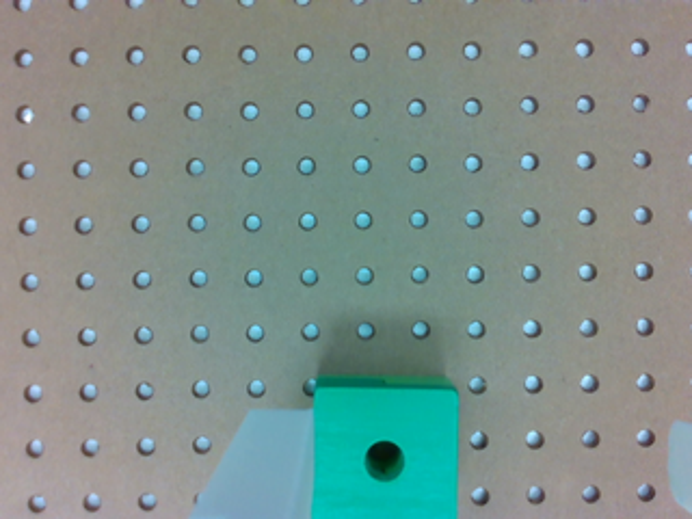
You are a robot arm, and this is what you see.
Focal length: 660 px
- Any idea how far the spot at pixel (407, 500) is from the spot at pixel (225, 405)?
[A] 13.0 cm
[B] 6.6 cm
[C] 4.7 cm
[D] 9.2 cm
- D
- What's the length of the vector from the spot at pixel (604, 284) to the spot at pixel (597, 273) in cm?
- 0.6 cm
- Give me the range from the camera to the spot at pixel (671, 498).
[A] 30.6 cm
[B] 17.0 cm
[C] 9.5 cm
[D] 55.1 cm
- A
